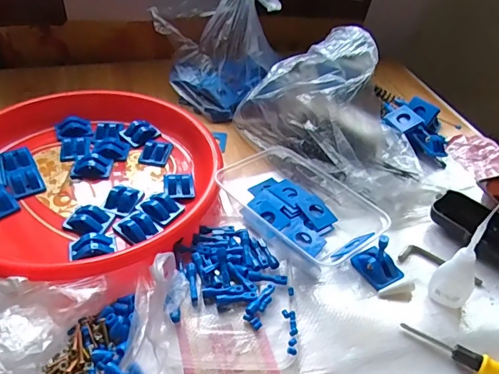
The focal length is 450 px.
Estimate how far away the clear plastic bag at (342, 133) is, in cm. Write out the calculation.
Opposite edges: (332, 29), (411, 224)
Real size ~ 25.4 cm
Apparent size = sqrt((411 - 332)**2 + (224 - 29)**2) = 210 px
Distance = focal length * real size / apparent size = 450 * 25.4 / 210 = 54.4 cm
